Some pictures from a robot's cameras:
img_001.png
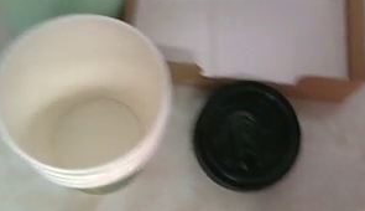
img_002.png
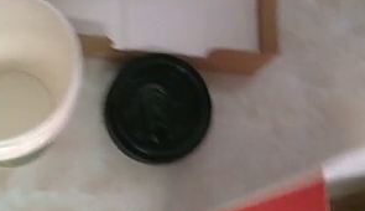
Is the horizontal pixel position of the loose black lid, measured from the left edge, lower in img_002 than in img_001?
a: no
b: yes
b
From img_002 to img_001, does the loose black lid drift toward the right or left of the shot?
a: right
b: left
a
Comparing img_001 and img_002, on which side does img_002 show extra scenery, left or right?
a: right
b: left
a
